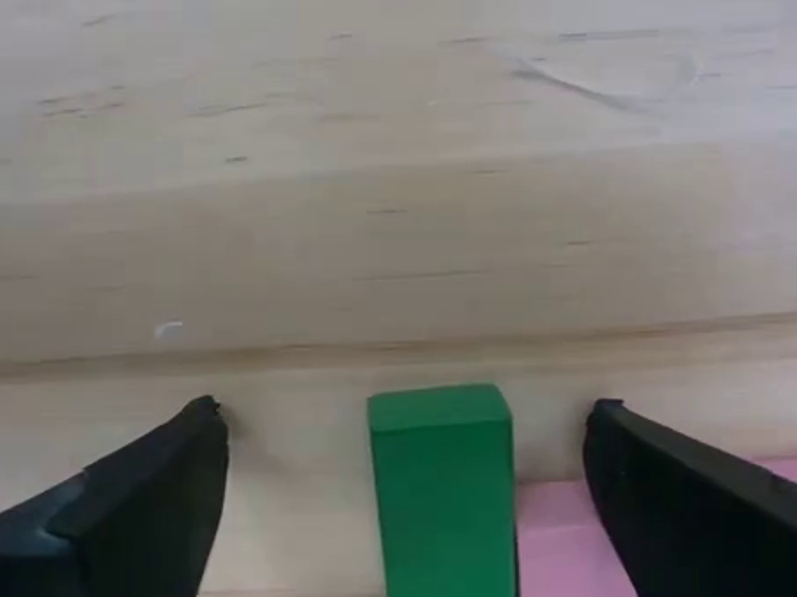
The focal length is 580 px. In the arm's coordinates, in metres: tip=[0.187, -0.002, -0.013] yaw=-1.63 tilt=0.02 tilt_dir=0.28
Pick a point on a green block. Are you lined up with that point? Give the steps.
Green block: pixel (441, 427)
Spot straight below the gripper: (410, 424)
Offset right in the image ≈ 0.005 m
Offset up in the image ≈ 0.005 m
Image right, in the arm's axes = (cos(yaw), sin(yaw)) = (cos(-1.63), sin(-1.63)) = (-0.059, -0.998)
Image up, in the arm's axes = (-sin(yaw), cos(yaw)) = (0.998, -0.059)
Move = offset right · image right + offset up · image up = 0.005 · (-0.059, -0.998) + 0.005 · (0.998, -0.059) = (0.005, -0.005) m
Goal = tip + move = (0.187, -0.002) + (0.005, -0.005) = (0.192, -0.007) m
Length of the move = √(0.005² + (-0.005)²) = 0.007 m
Lined up (within 0.02 m)? 0.007 < 0.02, so yes
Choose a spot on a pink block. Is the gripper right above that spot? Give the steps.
Pink block: pixel (574, 585)
Spot straight below the gripper: (410, 424)
Offset right in the image ≈ 0.030 m
Offset up in the image ≈ -0.025 m
Image right, in the arm's axes = (cos(yaw), sin(yaw)) = (cos(-1.63), sin(-1.63)) = (-0.059, -0.998)
Image up, in the arm's axes = (-sin(yaw), cos(yaw)) = (0.998, -0.059)
Move = offset right · image right + offset up · image up = 0.030 · (-0.059, -0.998) + (-0.025) · (0.998, -0.059) = (-0.027, -0.028) m
Goal = tip + move = (0.187, -0.002) + (-0.027, -0.028) = (0.160, -0.030) m
Length of the move = √((-0.027)² + (-0.028)²) = 0.039 m
Lined up (within 0.02 m)? 0.039 ≥ 0.02, so no
